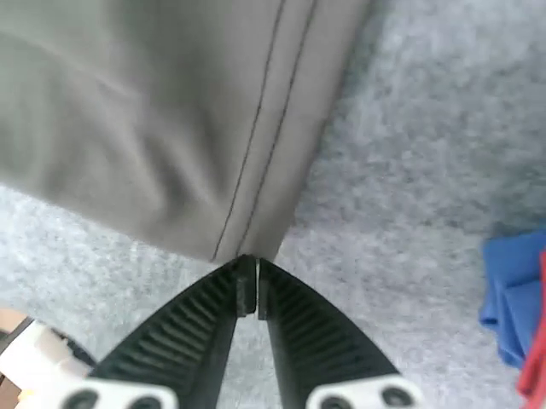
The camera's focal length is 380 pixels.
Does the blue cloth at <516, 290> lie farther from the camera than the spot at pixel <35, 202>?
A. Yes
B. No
B
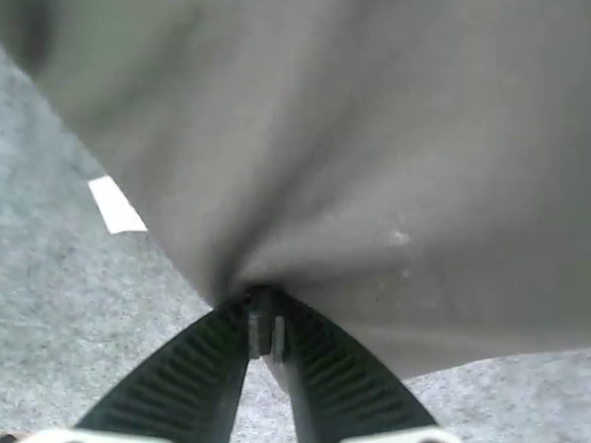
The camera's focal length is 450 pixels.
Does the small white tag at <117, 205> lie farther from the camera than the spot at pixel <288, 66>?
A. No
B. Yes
B
